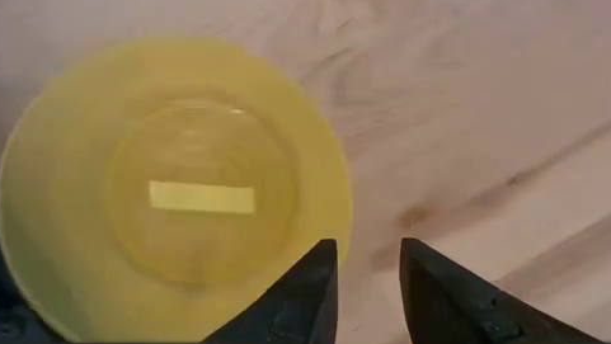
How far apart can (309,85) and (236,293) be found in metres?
0.106

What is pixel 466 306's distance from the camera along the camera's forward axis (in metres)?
0.065

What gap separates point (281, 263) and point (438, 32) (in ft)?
0.450

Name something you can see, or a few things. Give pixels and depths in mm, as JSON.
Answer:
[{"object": "yellow bowl", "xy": [169, 203], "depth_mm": 195}]

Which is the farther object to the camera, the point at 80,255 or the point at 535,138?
the point at 535,138

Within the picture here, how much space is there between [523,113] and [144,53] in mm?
189

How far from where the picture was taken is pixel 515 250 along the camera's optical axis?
8.75 inches

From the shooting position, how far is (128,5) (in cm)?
18.3

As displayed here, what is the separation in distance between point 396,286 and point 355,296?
0.023 m

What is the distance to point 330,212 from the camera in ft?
0.639

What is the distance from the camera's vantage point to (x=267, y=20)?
191 millimetres

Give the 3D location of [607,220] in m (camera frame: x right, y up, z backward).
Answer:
(0.178, -0.028, -0.228)

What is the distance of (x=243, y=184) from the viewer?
0.196m

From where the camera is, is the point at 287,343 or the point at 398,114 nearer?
the point at 287,343

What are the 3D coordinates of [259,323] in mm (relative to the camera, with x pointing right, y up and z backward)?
(-7, -23, -62)

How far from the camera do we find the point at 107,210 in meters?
0.191

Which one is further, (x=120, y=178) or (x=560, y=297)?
(x=560, y=297)

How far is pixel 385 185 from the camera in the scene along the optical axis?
20.8 cm
